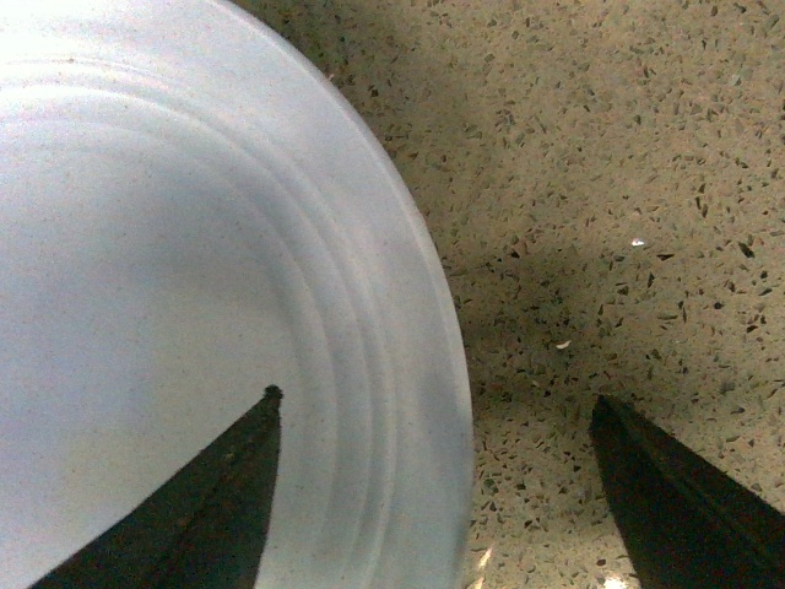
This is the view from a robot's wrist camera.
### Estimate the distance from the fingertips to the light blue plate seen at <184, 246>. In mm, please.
Roughly 71 millimeters.

